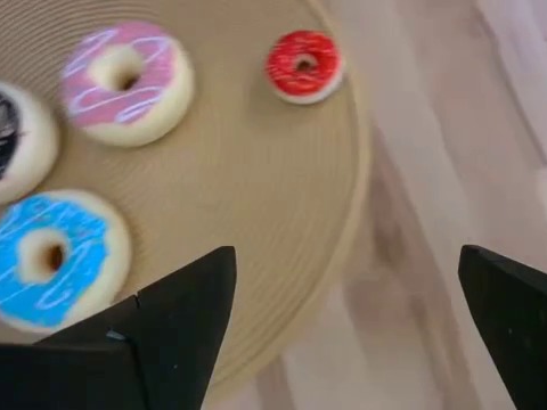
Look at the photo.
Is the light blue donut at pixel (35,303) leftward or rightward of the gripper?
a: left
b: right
a
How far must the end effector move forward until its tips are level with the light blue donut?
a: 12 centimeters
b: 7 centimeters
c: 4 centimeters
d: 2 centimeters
b
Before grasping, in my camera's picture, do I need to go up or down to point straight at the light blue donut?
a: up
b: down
b
